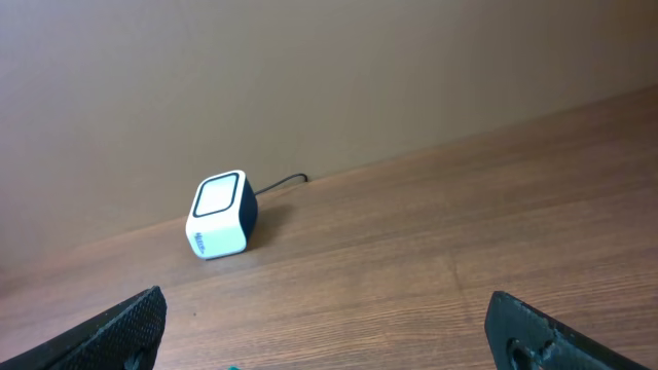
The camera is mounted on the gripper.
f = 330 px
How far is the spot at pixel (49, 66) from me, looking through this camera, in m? 0.573 m.
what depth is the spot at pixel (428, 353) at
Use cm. 26.8 cm.
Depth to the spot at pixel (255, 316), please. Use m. 0.369 m.
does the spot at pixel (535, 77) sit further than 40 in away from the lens No.
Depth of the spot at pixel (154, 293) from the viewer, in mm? 90 mm.
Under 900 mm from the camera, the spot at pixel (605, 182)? Yes.
